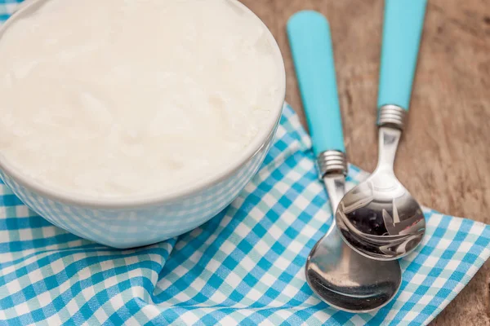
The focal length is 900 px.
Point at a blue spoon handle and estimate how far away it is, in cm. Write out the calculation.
Pixel: (317, 79)
Edges: (305, 11), (330, 149)
Size in pixels = √((330 − 305)² + (149 − 11)²) = 140 px
True size ≈ 5.7 cm
Distance = focal length × true size ÷ size in pixels = 900 × 5.7 ÷ 140 = 36.6 cm
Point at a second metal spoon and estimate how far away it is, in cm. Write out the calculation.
Pixel: (327, 135)
Edges: (305, 13), (358, 311)
Size in pixels = √((358 − 305)² + (311 − 13)²) = 303 px
True size ≈ 11.4 cm
Distance = focal length × true size ÷ size in pixels = 900 × 11.4 ÷ 303 = 33.9 cm
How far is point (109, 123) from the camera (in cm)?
28.3
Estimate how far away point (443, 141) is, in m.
0.353
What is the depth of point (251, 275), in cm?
31.6
